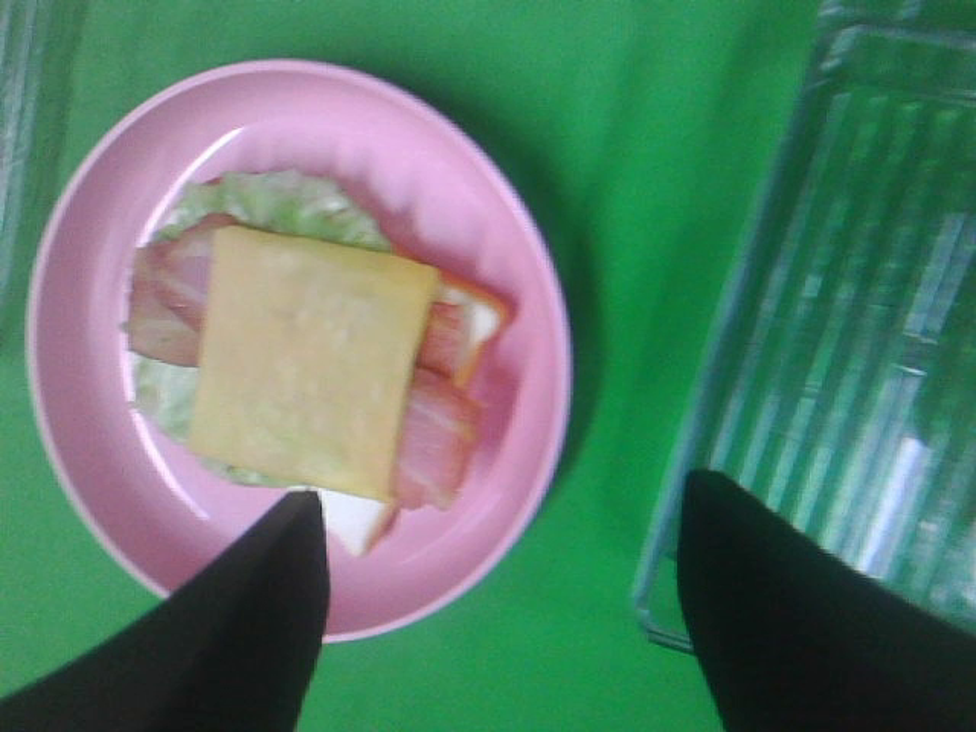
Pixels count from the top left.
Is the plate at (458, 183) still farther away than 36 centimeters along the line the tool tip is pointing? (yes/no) no
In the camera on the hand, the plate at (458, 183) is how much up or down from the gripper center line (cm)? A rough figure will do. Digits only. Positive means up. +3
